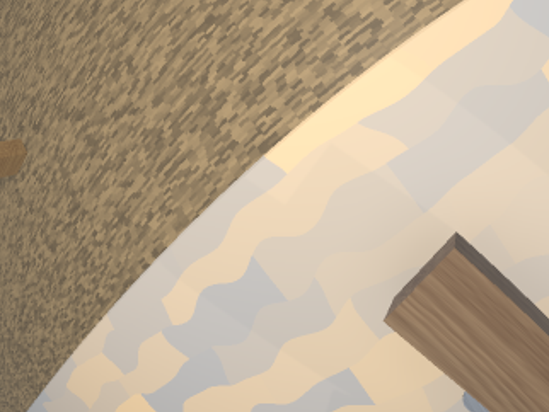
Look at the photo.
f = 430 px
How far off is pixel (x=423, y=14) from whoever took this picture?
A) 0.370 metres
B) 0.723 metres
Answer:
B
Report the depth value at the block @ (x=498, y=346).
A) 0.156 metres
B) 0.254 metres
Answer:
A
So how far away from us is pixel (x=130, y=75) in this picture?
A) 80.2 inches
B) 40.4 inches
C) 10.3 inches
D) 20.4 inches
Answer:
B
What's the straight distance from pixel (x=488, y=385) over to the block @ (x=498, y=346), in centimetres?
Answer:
2.1 centimetres
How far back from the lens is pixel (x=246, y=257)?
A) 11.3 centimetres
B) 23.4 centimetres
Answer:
B
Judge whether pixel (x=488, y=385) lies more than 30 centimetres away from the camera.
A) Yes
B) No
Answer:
B
